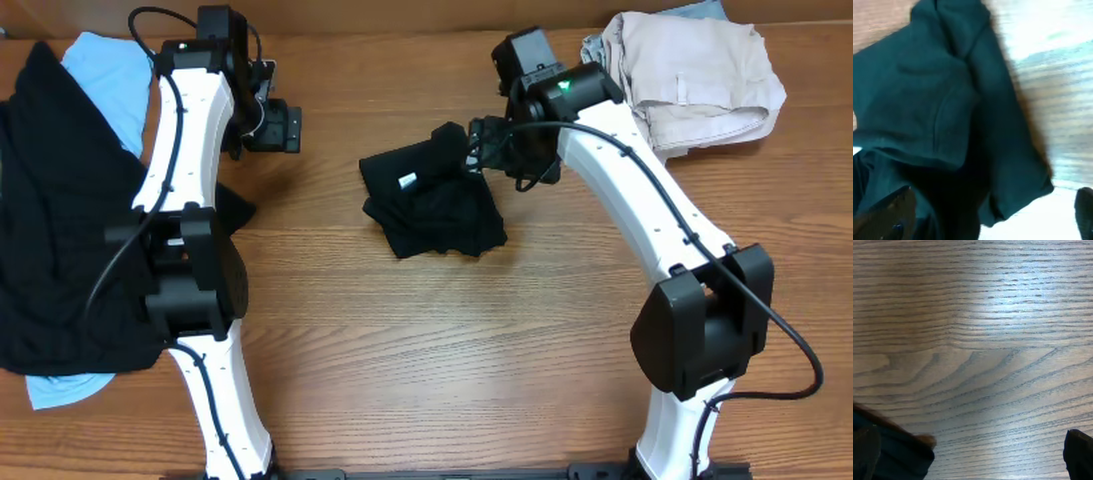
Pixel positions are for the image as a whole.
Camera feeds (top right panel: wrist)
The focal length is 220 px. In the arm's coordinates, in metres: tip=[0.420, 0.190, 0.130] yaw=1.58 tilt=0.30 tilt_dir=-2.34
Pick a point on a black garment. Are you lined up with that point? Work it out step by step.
Black garment: pixel (917, 100)
Where the gripper would land: (1022, 127)
Gap right in the picture ~ -0.086 m
Gap up in the picture ~ 0.030 m
Picture right, in the arm's axes = (cos(yaw), sin(yaw)) = (cos(1.58), sin(1.58)) = (-0.009, 1.000)
Picture up, in the arm's axes = (-sin(yaw), cos(yaw)) = (-1.000, -0.009)
Move = gap right * picture right + gap up * picture up = -0.086 * (-0.009, 1.000) + 0.030 * (-1.000, -0.009) = (-0.029, -0.086) m
Target = tip + move = (0.420, 0.190) + (-0.029, -0.086) = (0.391, 0.104) m
Distance to move = sqrt((-0.029)**2 + (-0.086)**2) = 0.091 m
Lined up (within 0.02 m)? 0.091 >= 0.02, so no
